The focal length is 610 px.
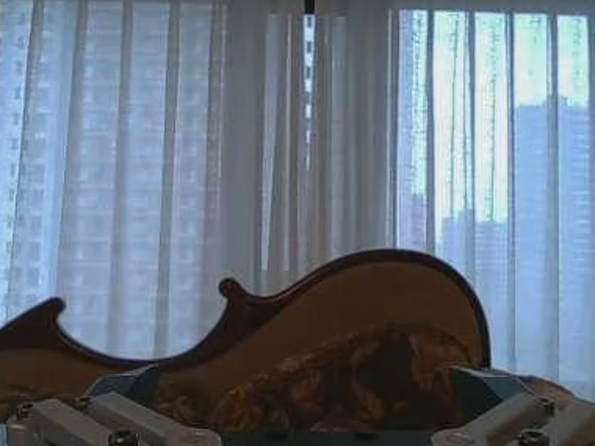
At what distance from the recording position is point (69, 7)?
2580 mm

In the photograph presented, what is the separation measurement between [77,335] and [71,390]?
730mm

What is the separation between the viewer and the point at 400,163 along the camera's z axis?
2588mm

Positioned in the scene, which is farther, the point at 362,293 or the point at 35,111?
the point at 35,111

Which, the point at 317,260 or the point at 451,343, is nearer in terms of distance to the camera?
the point at 451,343

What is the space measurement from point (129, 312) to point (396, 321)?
46.03 inches

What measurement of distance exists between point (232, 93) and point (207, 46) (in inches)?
9.04

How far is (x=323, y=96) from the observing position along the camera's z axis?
2.603 meters

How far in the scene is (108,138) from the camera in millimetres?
2529

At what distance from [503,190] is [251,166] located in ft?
3.457

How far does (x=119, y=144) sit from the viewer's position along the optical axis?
2.528 meters

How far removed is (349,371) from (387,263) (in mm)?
411

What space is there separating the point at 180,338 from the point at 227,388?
805 mm

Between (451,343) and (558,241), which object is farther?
(558,241)

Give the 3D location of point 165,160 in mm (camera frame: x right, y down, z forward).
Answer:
(-547, -259, 2529)

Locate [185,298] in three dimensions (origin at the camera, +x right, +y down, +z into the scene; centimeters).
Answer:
(-45.4, 30.7, 247.5)

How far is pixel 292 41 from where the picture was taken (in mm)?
2613

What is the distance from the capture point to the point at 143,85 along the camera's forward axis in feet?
8.389

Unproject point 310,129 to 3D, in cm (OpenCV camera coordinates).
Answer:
(5.6, -39.3, 258.9)

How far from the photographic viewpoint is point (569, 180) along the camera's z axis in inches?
101.76

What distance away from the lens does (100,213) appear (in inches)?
98.27
